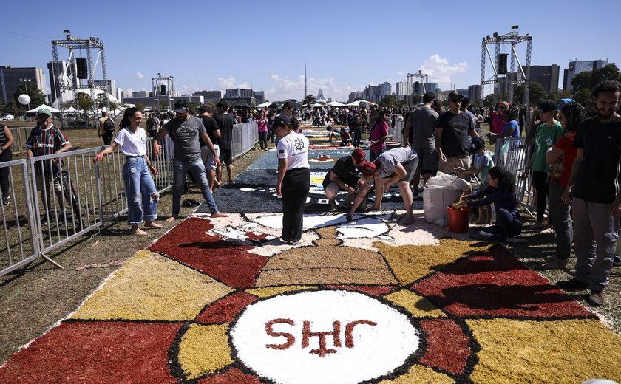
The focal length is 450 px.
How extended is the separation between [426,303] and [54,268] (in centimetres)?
425

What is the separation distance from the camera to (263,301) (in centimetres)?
421

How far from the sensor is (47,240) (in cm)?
633

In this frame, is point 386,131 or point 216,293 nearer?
point 216,293

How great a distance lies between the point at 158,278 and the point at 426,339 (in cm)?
286

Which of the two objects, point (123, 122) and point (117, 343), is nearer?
point (117, 343)

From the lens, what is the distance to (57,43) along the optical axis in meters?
36.1

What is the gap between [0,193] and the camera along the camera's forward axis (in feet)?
14.4

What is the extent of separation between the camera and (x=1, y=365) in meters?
3.19

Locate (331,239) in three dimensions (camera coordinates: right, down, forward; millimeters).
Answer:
(294, 665, 6273)

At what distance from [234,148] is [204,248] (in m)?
11.0

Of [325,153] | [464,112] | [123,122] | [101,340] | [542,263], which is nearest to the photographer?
[101,340]

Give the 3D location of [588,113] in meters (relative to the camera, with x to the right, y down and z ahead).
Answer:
(3.13, -0.89, 5.06)

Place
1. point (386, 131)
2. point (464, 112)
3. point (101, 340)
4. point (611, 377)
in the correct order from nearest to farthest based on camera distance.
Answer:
point (611, 377)
point (101, 340)
point (464, 112)
point (386, 131)

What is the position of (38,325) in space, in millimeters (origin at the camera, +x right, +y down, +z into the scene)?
(-2326, 1139, 3838)

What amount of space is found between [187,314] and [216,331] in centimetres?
45

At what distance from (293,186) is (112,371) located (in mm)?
3238

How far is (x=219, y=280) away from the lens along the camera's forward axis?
477 cm

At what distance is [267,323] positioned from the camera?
12.4 ft

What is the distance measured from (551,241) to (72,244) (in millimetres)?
6587

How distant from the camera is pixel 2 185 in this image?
8.55 metres

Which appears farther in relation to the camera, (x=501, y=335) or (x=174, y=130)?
(x=174, y=130)

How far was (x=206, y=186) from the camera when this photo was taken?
7.32 m
